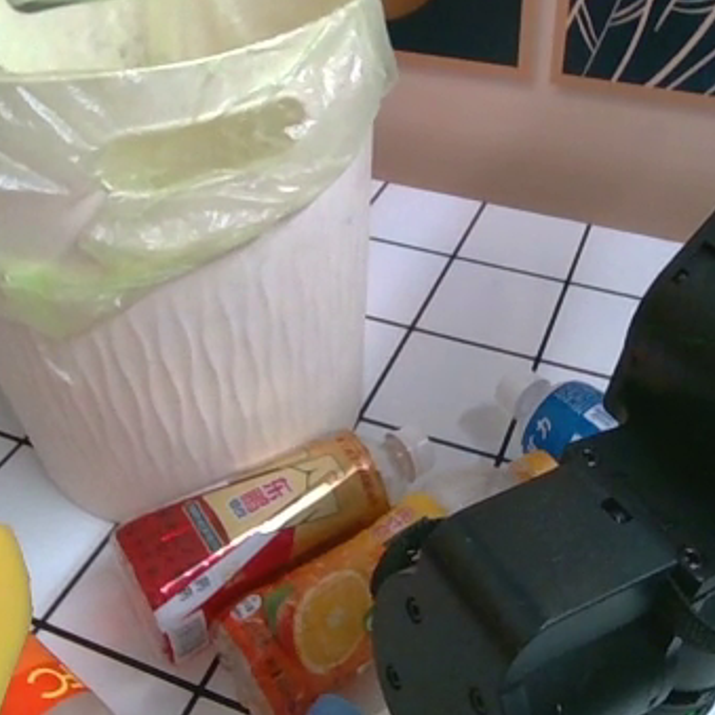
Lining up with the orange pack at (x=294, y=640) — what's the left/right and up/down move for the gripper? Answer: Left: 0.062 meters, down: 0.253 meters
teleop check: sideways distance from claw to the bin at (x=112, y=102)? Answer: Left: 0.120 meters
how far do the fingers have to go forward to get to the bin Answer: 0.239 meters
